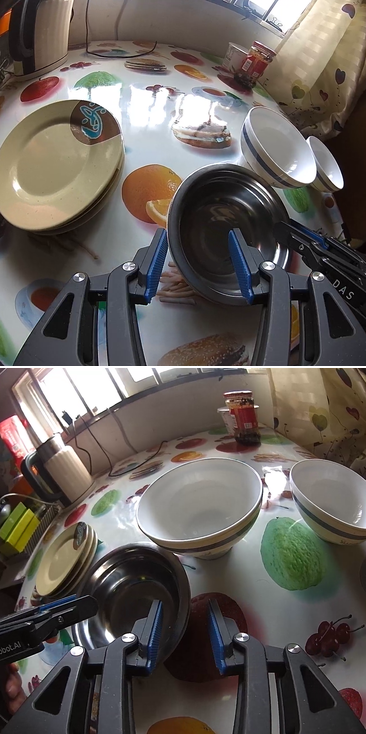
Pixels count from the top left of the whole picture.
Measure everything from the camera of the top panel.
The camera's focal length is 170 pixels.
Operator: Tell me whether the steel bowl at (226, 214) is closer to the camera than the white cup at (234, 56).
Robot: yep
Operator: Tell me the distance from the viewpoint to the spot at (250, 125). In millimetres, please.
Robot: Looks like 157 millimetres.
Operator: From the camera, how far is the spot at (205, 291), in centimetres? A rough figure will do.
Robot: Close to 10 centimetres.
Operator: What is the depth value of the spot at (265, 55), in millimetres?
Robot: Somewhere near 298 millimetres.
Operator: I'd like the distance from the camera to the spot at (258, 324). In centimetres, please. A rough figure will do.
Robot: Somewhere near 12 centimetres.
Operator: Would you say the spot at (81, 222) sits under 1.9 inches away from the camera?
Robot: nope
